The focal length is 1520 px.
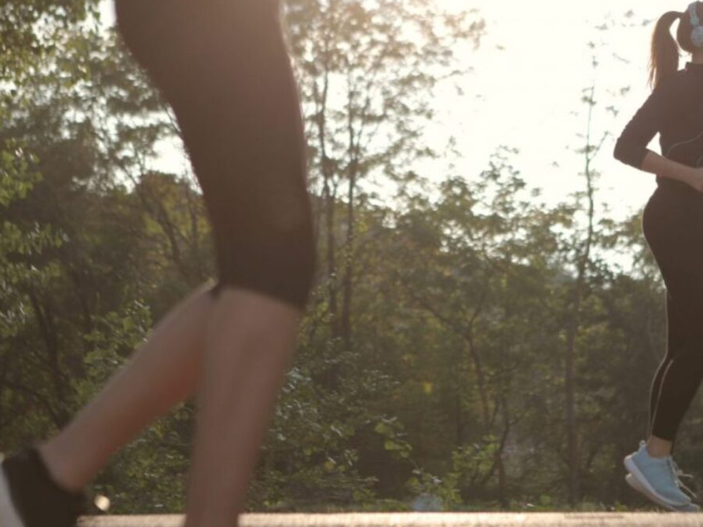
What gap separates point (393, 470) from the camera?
143ft

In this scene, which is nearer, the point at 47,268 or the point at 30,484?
the point at 30,484

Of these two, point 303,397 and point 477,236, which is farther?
point 477,236

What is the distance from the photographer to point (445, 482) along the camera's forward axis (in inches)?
669

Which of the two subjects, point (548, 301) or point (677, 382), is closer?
point (677, 382)

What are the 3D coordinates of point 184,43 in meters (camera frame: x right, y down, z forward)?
(-0.29, -0.38, 2.61)

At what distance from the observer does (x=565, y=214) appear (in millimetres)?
49115

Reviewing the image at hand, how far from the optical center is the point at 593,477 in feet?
171

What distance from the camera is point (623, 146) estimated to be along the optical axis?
573 centimetres

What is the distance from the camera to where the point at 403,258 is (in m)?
49.2

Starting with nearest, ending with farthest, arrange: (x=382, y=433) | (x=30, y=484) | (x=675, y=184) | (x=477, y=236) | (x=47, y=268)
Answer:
(x=30, y=484) → (x=675, y=184) → (x=382, y=433) → (x=47, y=268) → (x=477, y=236)

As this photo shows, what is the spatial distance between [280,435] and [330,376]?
23.0ft

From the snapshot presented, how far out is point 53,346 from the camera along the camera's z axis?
40412 mm

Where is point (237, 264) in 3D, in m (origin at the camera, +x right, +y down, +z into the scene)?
(-0.19, 0.00, 2.56)

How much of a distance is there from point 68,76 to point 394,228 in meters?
29.0

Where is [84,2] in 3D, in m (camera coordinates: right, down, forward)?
(-2.93, -2.87, 16.80)

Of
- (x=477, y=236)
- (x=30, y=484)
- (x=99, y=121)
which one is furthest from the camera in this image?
(x=477, y=236)

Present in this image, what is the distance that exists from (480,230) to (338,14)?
15099 millimetres

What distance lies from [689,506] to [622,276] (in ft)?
156

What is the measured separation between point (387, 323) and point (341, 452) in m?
29.8

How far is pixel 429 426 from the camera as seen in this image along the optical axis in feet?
178

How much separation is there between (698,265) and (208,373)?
11.0 ft

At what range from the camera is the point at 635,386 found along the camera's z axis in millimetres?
51713
